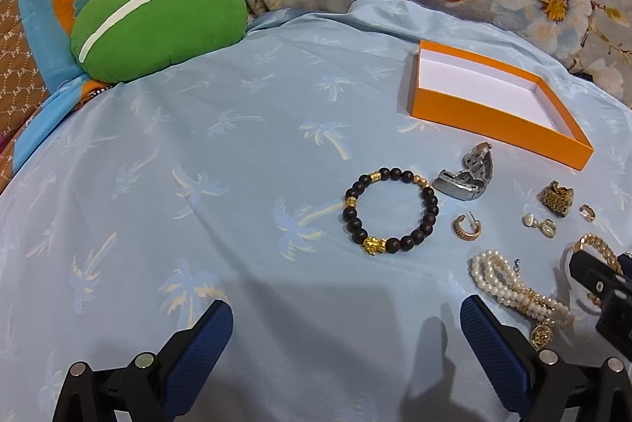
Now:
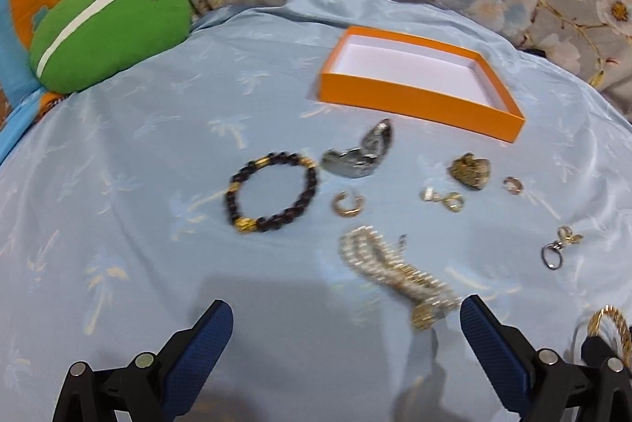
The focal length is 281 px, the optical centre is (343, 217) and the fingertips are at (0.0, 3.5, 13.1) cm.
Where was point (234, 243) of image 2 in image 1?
[365, 265]
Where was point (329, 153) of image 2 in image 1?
[443, 174]
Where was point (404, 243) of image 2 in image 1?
[518, 267]
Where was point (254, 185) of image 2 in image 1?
[370, 201]
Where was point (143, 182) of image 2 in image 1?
[232, 187]
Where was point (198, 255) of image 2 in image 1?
[323, 277]
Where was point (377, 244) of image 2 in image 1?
[504, 269]
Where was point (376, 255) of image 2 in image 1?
[505, 279]
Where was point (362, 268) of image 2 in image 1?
[492, 292]
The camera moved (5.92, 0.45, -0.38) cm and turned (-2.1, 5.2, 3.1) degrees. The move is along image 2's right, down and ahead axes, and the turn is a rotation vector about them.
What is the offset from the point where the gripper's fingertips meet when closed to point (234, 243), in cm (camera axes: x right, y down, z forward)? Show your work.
Match in image 1: (365, 265)
Lens distortion: small
Corrected for the turn = (365, 265) rotated by (2.1, -5.2, -3.1) degrees = (342, 254)
Shift in x = 342 - 234 = 108 px
Pixels from centre = 342 - 343 = -1 px
Depth = (focal length * move right - pixels from centre * move ahead) / shift = (281 * 5.92 - (-1) * (-0.38)) / 108 = (1663.52 - 0.38) / 108 = 1663.14 / 108 = 15.4 cm
Right of the camera ≈ -6.4 cm
Down from the camera ≈ 1.5 cm
From the fingertips = (right, down, depth) - fingertips = (-6.4, 1.5, 15.4) - (0.0, 3.5, 13.1) = (-6.4, -2.0, 2.3) cm
Between the fingers? no
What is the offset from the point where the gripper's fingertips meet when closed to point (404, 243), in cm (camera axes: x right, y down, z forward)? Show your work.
Match in image 1: (518, 267)
Lens distortion: too large to triangulate
Depth ≈ 16.0 cm
Right of the camera = (x - centre x) * depth / focal length = (404 - 343) * 16.0 / 281 = 3.5 cm
Down from the camera = (y - centre y) * depth / focal length = (243 - 217) * 16.0 / 281 = 1.5 cm
From the fingertips = (right, down, depth) - fingertips = (3.5, 1.5, 16.0) - (0.0, 3.5, 13.1) = (3.5, -2.0, 2.9) cm
Between the fingers? no
